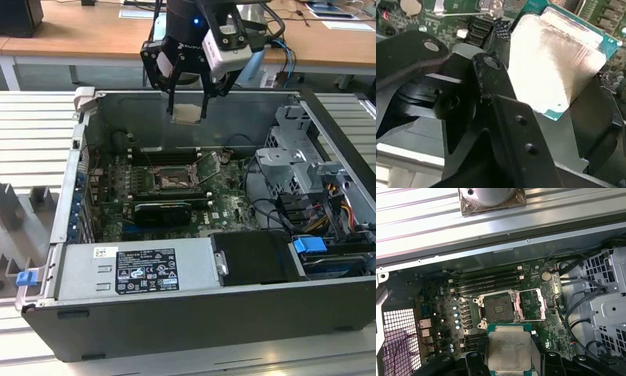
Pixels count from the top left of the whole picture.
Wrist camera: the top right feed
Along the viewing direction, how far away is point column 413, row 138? 24.6 cm.
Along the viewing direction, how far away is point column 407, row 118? 10.7 cm.
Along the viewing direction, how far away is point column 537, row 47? 13.8 cm.
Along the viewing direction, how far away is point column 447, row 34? 34.4 cm.
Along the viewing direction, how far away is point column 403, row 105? 10.4 cm.
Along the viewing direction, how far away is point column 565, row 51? 13.9 cm.
